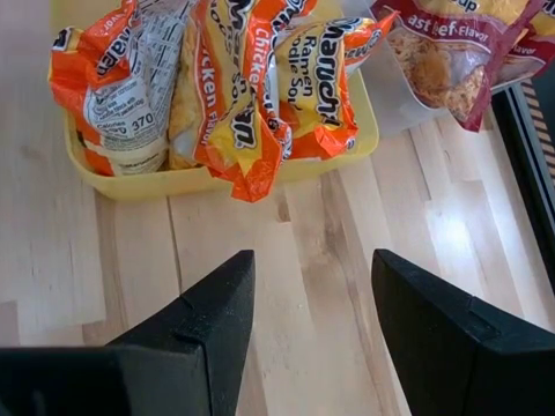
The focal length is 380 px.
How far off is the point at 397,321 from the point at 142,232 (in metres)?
0.188

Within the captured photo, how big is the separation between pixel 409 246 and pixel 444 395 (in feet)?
0.844

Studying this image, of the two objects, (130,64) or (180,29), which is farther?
(180,29)

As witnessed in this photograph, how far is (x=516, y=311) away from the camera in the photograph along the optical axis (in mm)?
342

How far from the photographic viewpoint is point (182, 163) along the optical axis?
8.62 inches

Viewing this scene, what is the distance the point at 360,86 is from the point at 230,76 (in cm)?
10.2

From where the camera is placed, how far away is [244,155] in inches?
6.69

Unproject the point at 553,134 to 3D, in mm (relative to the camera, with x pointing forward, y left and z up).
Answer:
(1867, -1408, 375)

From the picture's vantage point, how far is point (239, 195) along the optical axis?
17.1cm

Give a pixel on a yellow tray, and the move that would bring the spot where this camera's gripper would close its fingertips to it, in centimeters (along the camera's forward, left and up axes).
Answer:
(191, 182), offset (11.4, 6.4, 3.4)

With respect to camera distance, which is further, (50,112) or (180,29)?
(50,112)

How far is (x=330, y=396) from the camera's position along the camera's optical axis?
25.8cm

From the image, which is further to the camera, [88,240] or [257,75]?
[88,240]

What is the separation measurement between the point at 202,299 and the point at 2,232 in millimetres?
199

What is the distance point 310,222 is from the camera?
289 millimetres

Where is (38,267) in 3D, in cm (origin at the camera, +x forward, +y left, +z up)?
(21.7, 13.6, -3.4)

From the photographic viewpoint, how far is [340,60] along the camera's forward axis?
0.217m

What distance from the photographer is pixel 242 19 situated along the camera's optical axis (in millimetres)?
162
